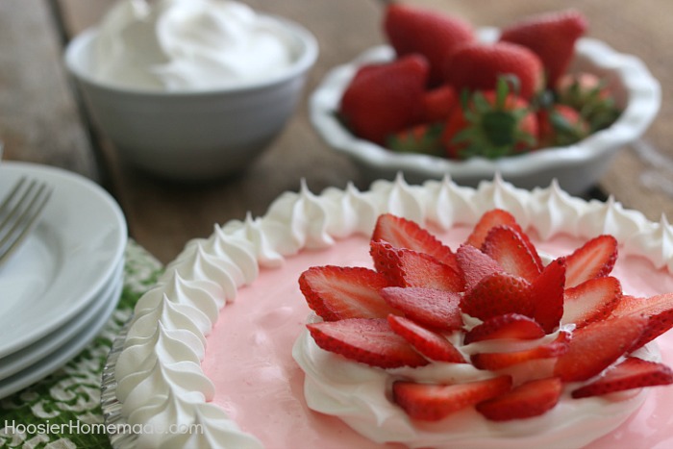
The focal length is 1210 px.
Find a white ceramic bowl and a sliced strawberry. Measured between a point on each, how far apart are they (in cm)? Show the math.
White ceramic bowl: at (511, 169), depth ≈ 51.2 cm
Sliced strawberry: at (445, 396), depth ≈ 36.8 cm
Difference in the image plane ≈ 8.6 cm
Depth difference = 51.2 − 36.8 = 14.4 cm
Total distance = √(difference in the image plane² + depth difference²) = √(8.6² + 14.4²) = 16.8 cm
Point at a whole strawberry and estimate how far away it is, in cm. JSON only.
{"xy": [493, 66], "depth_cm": 54.4}
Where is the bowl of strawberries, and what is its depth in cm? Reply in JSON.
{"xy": [486, 100], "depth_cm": 53.3}
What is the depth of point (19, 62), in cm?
71.8
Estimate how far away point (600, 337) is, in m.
0.375
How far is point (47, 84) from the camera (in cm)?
69.2
